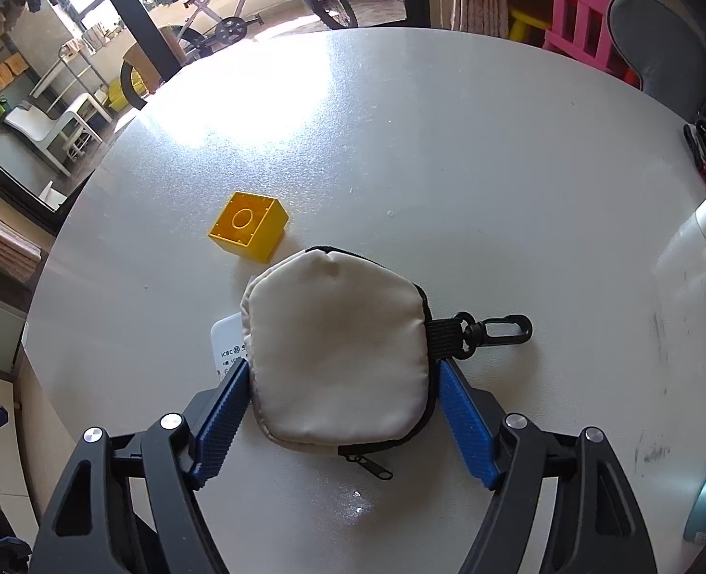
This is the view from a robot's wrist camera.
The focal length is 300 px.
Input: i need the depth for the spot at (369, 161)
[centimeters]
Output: Depth: 17.6 cm.
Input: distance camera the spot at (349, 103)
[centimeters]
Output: The spot at (349, 103) sits about 20.6 cm away.
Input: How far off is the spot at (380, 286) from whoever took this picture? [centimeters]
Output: The spot at (380, 286) sits about 11.9 cm away.
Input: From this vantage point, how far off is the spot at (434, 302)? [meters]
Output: 0.136 m.
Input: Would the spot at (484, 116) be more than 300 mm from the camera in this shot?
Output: No
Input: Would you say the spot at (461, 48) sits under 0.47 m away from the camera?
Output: Yes
